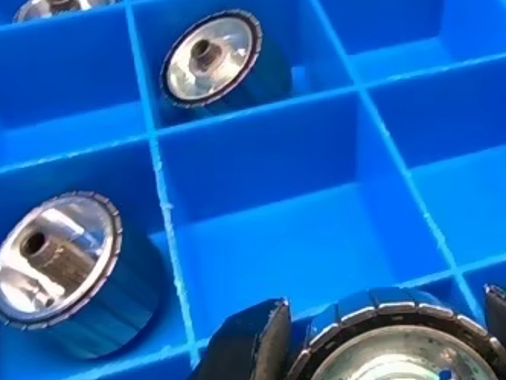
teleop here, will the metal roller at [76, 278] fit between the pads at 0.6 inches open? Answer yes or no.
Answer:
no
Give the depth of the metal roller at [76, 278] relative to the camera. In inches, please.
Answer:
5.0
